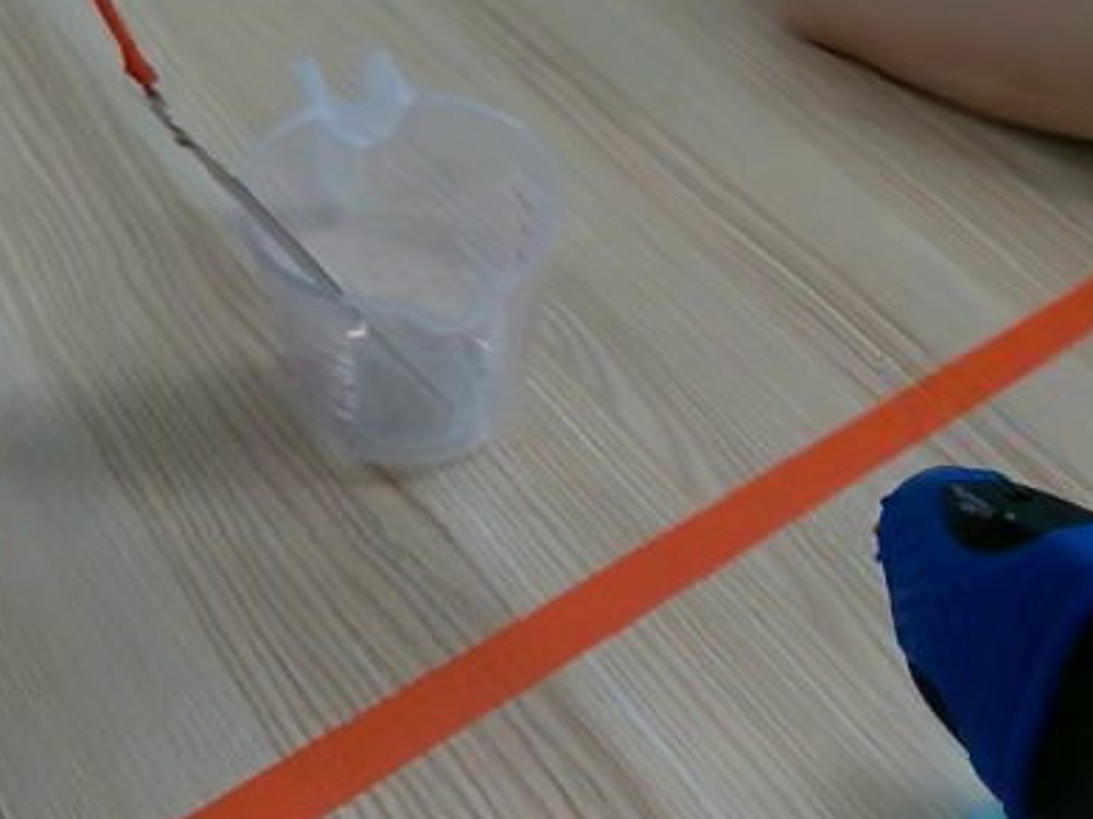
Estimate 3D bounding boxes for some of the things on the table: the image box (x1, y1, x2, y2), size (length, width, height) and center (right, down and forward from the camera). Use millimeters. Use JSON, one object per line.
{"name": "clear plastic measuring cup", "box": [241, 53, 563, 466], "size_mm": [113, 93, 83], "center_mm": [-46, -43, 359]}

